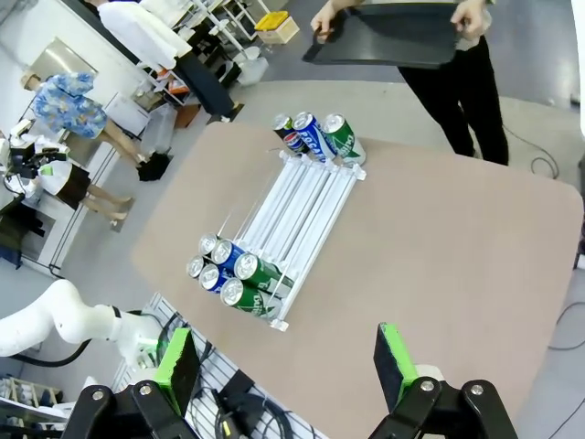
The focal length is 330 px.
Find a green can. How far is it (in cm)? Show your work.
Location: (335, 127)
Endpoints: (334, 146), (354, 133)
Span in pixels = sqrt((354 - 334)^2 + (146 - 133)^2) = 24 px
Physical span ≈ 4.9 cm
Depth = focal length * physical span / span in pixels = 330 * 4.9 / 24 = 67.4 cm
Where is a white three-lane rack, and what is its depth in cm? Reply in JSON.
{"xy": [287, 226], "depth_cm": 75.7}
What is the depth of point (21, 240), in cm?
298.4
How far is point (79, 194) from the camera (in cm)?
252.1
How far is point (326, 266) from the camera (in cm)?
66.5
